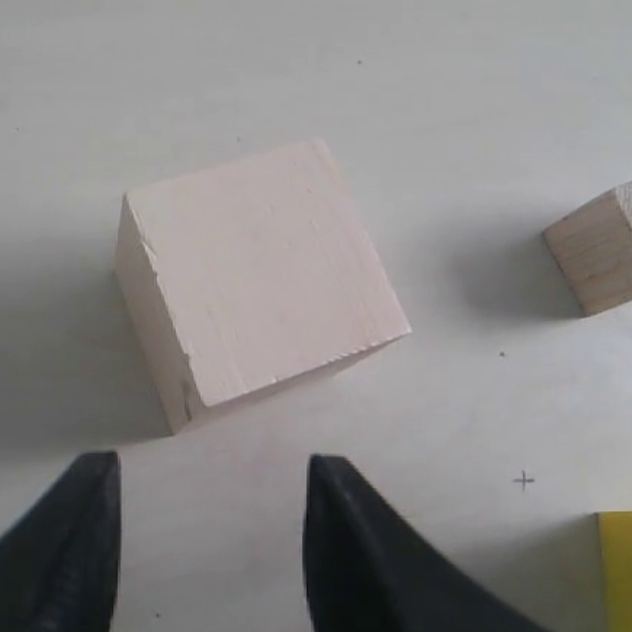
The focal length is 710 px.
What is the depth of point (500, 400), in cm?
33.5
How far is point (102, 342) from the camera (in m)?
0.308
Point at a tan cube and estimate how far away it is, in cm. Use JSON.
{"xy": [622, 243], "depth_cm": 32.1}
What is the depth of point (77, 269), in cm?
31.5
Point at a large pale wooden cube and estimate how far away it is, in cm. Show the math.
Position in the image: (256, 284)
Edge pixels: (208, 169), (292, 383)
Apparent size = √((292 - 208)² + (383 - 169)²) = 230 px
Real size ≈ 8.1 cm
Depth = focal length · real size / apparent size = 710 · 8.1 / 230 = 25.0 cm
